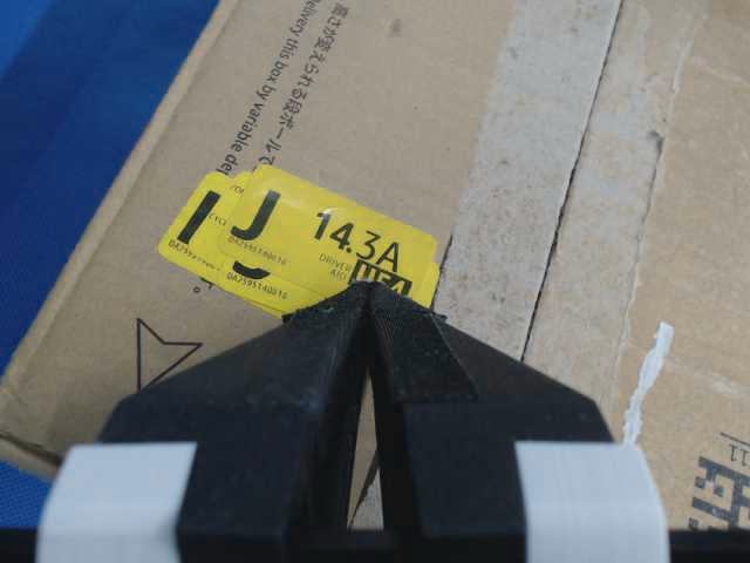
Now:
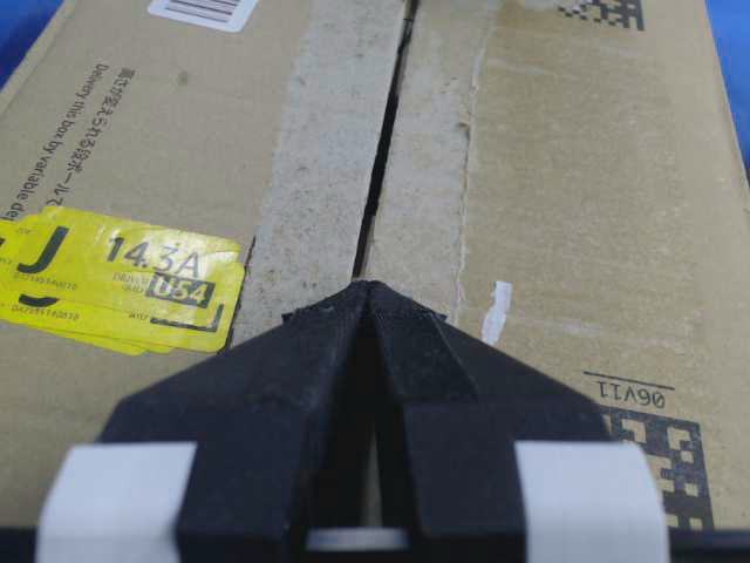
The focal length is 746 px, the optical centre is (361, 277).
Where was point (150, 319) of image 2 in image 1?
hidden
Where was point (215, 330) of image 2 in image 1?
hidden
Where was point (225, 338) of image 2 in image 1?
hidden
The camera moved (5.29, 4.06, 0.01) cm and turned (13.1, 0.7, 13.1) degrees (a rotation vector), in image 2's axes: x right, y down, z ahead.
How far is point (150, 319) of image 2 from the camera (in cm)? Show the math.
In image 1: hidden, so can't triangulate
Depth ≈ 16.8 cm
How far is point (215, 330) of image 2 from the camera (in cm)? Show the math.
In image 1: hidden, so can't triangulate
Depth ≈ 17.9 cm
